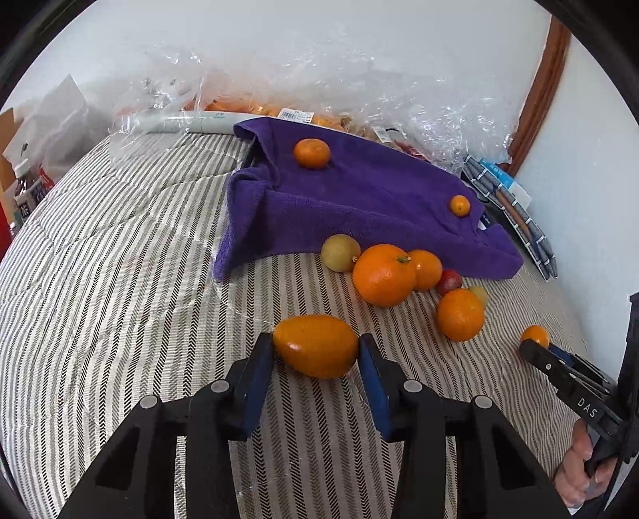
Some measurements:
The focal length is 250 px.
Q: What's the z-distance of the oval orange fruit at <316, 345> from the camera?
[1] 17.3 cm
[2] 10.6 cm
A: 2
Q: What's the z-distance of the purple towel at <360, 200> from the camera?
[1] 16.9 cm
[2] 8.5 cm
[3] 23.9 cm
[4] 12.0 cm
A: 3
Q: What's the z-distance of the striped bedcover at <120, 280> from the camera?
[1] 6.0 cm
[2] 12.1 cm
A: 2
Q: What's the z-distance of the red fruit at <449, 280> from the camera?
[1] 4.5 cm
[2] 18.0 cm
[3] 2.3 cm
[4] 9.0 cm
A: 2
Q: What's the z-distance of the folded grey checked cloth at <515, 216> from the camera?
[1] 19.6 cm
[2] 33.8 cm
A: 2
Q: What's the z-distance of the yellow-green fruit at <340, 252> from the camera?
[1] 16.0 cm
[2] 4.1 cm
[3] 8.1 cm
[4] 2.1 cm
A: 1
